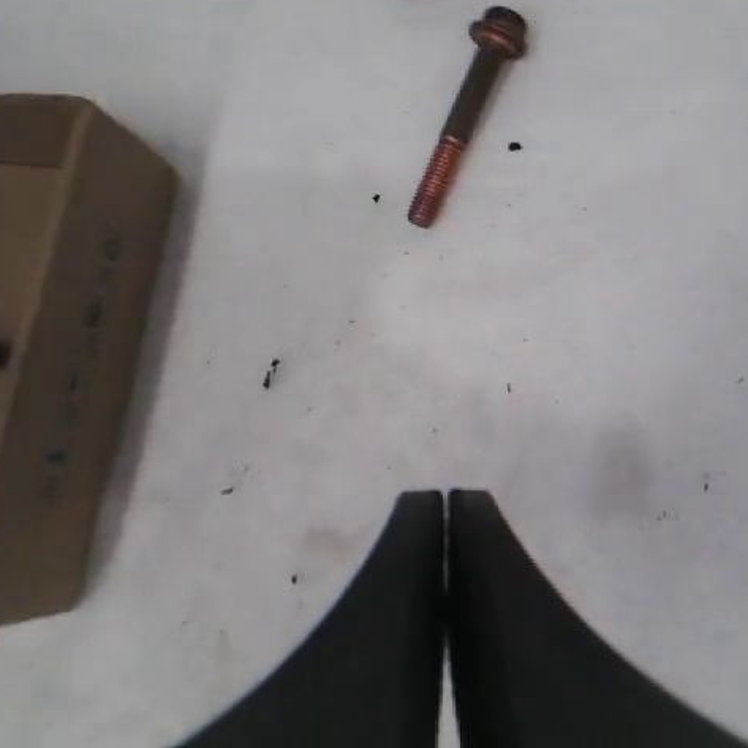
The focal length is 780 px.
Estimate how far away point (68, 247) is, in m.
0.248
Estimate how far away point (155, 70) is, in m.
0.318
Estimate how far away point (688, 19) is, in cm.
28.3
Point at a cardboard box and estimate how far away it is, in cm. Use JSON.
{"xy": [79, 339], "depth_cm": 25.6}
